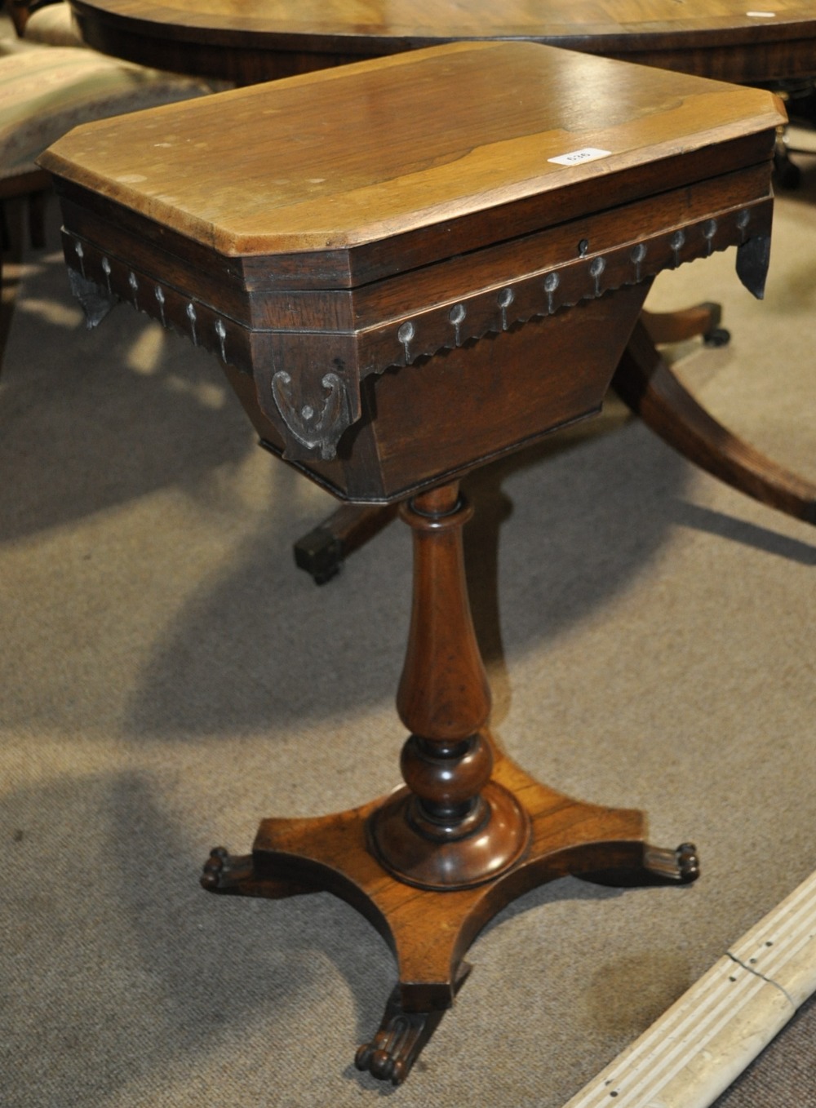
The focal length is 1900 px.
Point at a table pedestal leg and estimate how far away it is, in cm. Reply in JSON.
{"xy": [441, 817], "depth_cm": 155.8}
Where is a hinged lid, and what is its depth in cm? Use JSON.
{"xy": [413, 153], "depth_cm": 127.5}
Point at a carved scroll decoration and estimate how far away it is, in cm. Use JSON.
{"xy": [312, 415], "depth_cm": 120.6}
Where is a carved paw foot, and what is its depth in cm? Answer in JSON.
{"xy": [651, 869], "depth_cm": 160.1}
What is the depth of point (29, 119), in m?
2.28
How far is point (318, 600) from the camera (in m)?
2.04
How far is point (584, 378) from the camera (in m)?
1.42
